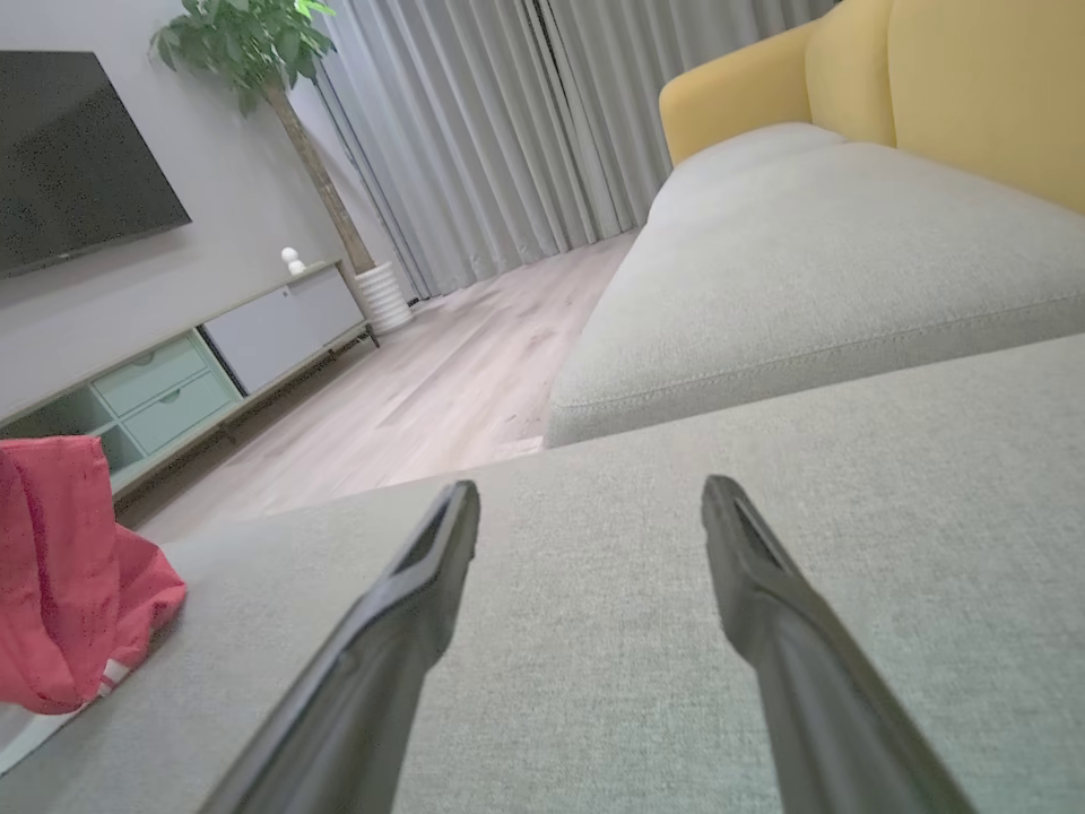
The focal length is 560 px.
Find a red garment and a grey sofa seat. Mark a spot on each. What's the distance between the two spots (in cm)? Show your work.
Red garment: pixel (17, 591), depth ~ 27.2 cm
Grey sofa seat: pixel (835, 261), depth ~ 53.6 cm
Offset in the image plane ~ 59.2 cm
Depth offset = 53.6 - 27.2 = 26.4 cm
Distance = sqrt(offset in the image plane**2 + depth offset**2) = sqrt(59.2**2 + 26.4**2) = 64.8 cm
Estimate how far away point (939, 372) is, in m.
0.315
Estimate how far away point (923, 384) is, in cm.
30.1
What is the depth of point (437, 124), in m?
3.354
